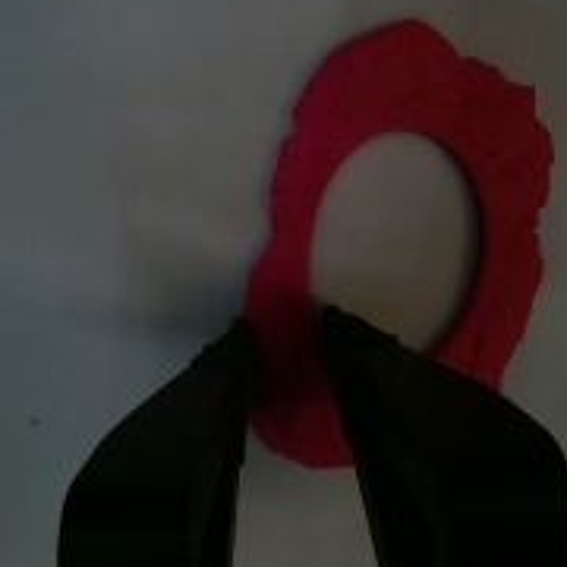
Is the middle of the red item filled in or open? The middle is open, with an oval hole through it.
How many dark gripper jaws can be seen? Two dark gripper jaws can be seen.
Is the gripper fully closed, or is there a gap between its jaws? The gripper is partly open, with a gap between its jaws.
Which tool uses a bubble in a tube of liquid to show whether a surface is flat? A spirit level
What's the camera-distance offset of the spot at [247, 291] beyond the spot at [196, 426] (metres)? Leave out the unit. 0.055
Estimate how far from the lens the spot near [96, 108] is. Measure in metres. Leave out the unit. 0.128
